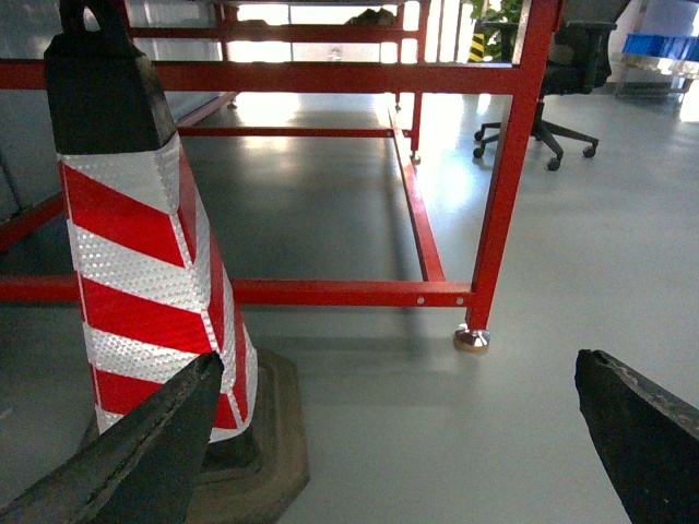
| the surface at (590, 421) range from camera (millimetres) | 96 |
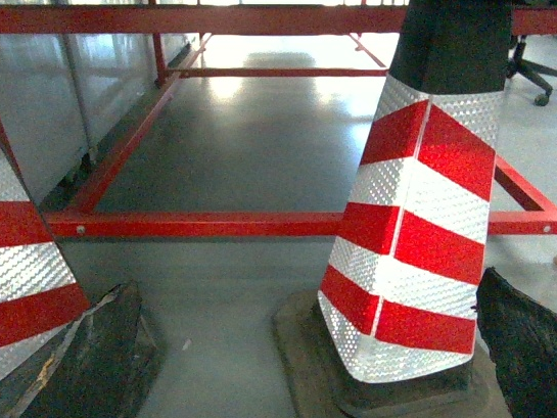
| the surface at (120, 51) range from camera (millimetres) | 1566 |
